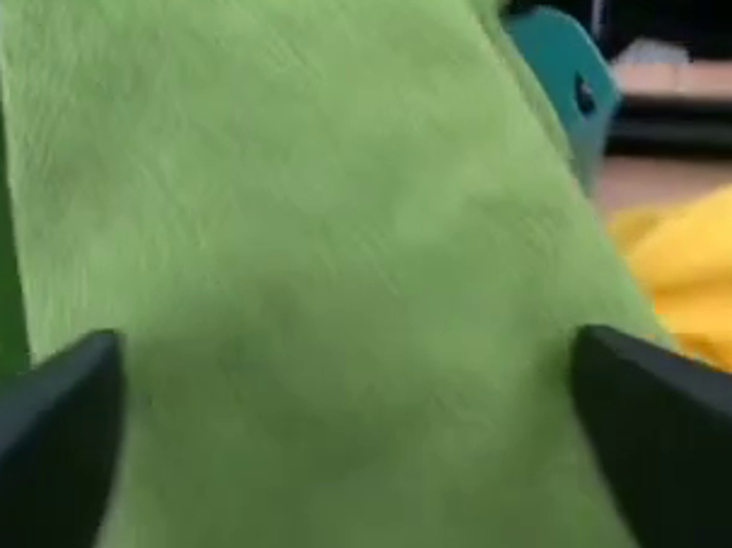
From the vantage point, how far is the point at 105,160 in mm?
112

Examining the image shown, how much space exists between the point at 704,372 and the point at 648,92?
0.624 metres

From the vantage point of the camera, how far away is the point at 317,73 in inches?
4.41

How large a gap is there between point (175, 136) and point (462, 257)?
4.5 centimetres

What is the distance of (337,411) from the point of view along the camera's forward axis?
0.363ft

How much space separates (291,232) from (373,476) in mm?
36

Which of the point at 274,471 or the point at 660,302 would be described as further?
the point at 660,302

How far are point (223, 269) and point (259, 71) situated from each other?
0.096ft

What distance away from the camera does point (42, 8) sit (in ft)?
0.362

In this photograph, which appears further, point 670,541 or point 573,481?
point 573,481

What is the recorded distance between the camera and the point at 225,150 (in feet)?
0.363

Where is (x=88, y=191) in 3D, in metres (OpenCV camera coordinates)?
(-0.042, -0.012, 0.113)

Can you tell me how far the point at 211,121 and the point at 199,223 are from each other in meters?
0.015

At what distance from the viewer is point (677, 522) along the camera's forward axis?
0.290ft

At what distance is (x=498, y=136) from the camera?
116 mm

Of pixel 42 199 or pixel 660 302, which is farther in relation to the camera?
pixel 660 302

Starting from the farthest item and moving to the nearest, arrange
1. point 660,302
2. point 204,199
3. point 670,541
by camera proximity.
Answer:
1. point 660,302
2. point 204,199
3. point 670,541

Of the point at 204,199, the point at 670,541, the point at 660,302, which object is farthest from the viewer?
the point at 660,302

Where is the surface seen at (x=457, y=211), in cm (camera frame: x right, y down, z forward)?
(1.3, -0.9, 11.3)

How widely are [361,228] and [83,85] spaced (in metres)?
0.046

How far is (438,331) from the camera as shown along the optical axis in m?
0.111

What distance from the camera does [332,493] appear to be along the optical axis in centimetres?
11.2

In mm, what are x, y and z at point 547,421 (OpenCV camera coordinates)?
(25, 21, 115)
